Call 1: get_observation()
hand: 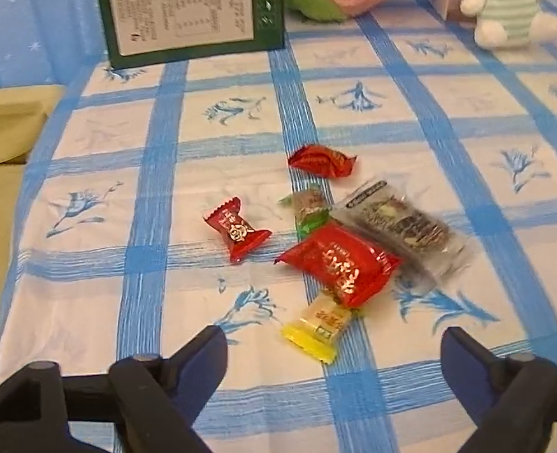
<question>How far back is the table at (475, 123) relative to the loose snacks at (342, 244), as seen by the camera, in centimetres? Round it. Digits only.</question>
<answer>12</answer>
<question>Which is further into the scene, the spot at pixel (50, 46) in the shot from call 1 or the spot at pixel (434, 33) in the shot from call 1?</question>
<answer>spot at pixel (50, 46) in the shot from call 1</answer>
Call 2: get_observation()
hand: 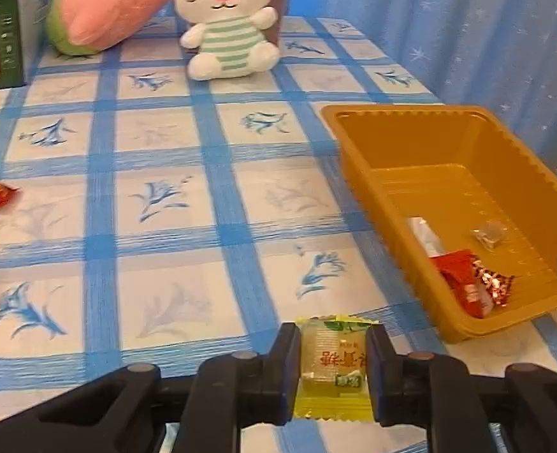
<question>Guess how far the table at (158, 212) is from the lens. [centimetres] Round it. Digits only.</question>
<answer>41</answer>
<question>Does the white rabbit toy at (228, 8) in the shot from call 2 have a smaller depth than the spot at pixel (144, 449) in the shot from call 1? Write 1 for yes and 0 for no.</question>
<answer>0</answer>
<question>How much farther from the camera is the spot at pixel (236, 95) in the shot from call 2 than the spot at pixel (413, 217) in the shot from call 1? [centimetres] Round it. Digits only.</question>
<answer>28</answer>
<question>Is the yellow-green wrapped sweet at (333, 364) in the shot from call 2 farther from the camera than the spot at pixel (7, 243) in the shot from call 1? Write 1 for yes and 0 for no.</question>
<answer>0</answer>
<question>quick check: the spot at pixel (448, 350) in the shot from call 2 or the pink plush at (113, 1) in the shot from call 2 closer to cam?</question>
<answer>spot at pixel (448, 350) in the shot from call 2</answer>
